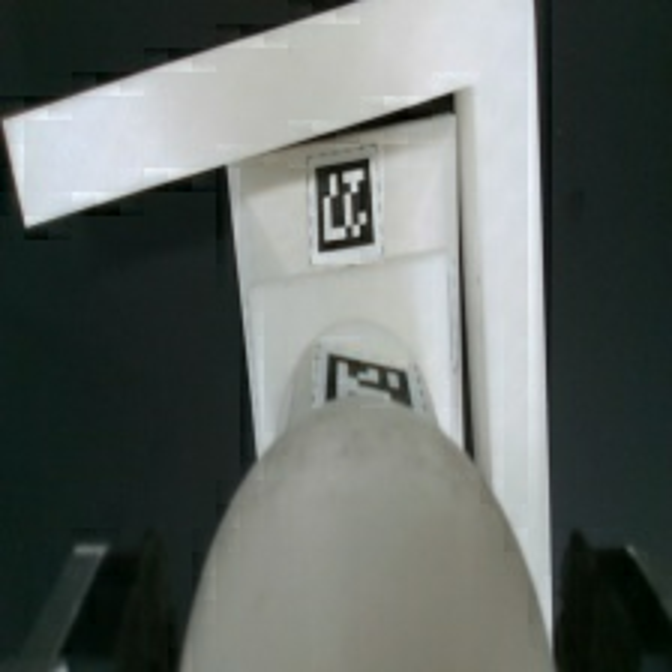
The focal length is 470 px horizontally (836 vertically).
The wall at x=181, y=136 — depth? 15.2 centimeters.
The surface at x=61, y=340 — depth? 19.9 centimeters.
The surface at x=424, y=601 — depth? 6.3 centimeters.
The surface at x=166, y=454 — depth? 20.8 centimeters.
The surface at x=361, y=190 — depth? 17.0 centimeters.
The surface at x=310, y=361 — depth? 12.6 centimeters.
